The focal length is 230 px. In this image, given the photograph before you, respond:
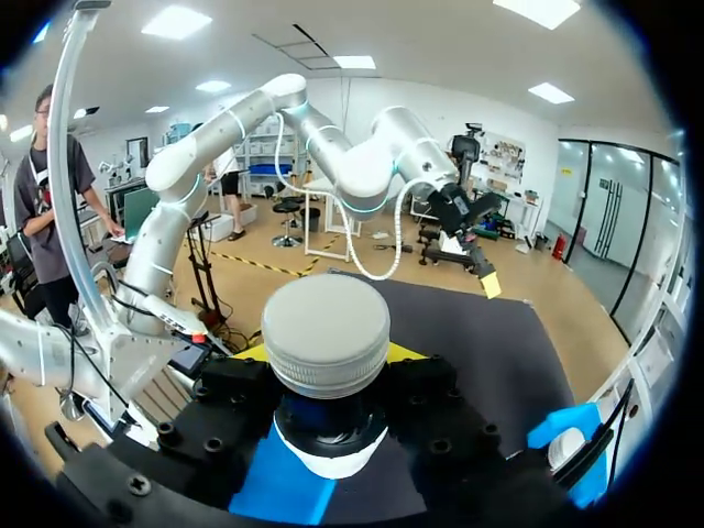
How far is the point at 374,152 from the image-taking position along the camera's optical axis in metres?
0.38

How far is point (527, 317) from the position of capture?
50.3 cm

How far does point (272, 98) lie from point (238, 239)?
231.6 cm

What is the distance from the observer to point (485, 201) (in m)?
0.30

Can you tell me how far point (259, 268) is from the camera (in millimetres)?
2031

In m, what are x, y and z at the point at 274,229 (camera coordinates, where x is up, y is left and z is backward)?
(0.360, 0.825, -2.862)

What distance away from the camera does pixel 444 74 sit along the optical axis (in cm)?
266.7

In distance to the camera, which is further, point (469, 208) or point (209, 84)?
point (209, 84)

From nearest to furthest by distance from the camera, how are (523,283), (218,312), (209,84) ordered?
(218,312) → (523,283) → (209,84)

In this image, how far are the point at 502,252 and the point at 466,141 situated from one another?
5.947ft

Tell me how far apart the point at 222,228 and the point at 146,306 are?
2355mm

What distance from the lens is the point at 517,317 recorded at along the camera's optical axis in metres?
0.51

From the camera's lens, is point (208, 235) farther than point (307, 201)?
Yes

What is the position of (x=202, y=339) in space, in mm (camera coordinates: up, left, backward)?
(-183, 307, -435)

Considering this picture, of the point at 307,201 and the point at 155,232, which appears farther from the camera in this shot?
the point at 307,201

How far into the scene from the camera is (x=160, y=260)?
1.299 ft

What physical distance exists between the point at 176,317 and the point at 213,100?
564.9 cm

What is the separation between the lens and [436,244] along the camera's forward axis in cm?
241.3

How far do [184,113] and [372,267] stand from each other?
5.97 metres

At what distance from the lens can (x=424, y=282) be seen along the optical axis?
2.15 metres

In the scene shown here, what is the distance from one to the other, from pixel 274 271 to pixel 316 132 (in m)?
1.68

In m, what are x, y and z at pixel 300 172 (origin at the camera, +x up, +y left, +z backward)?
(1.568, 0.709, -4.029)

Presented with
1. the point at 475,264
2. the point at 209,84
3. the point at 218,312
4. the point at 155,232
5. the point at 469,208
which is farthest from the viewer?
the point at 209,84
